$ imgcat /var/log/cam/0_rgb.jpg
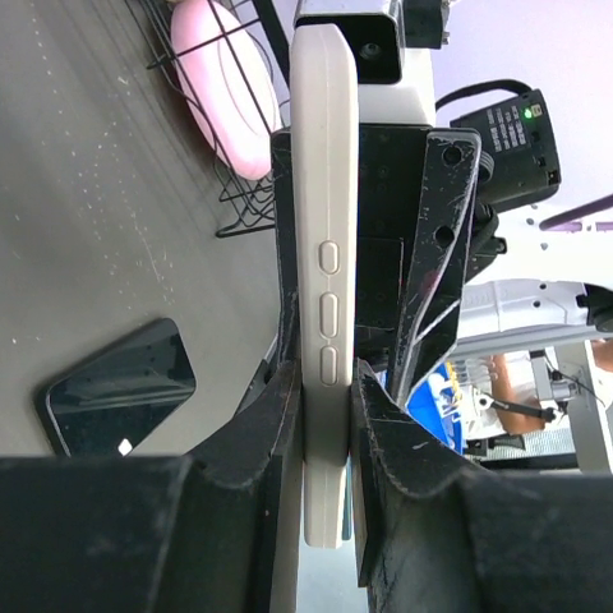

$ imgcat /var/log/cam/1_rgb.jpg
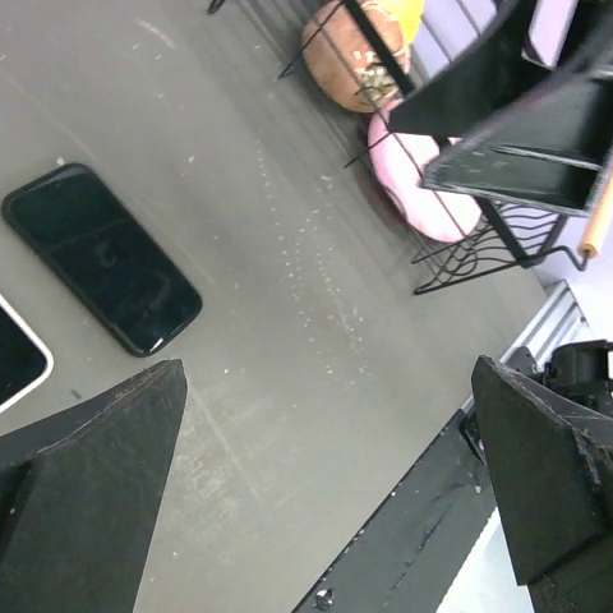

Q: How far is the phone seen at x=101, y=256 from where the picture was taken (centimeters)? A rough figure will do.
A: ~38 cm
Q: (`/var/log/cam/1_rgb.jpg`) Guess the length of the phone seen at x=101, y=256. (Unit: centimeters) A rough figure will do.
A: ~15 cm
